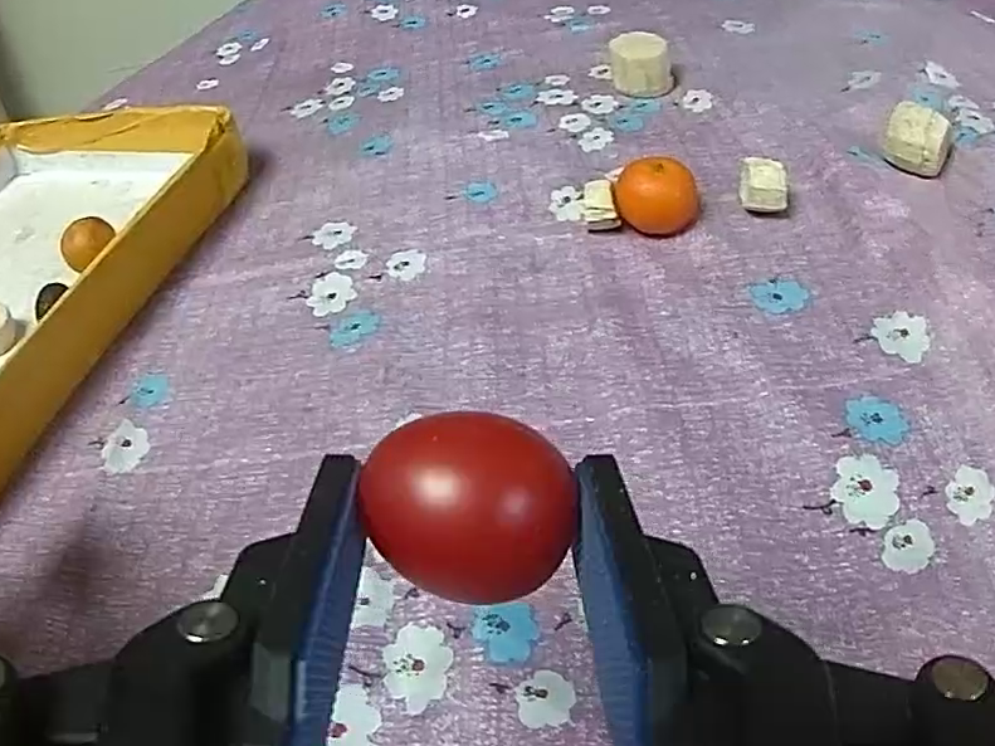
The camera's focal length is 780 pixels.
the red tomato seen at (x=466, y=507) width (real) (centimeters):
3.0
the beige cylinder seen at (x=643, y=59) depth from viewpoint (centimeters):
41.0
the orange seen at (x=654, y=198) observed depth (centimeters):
30.2
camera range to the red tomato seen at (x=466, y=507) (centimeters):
9.7
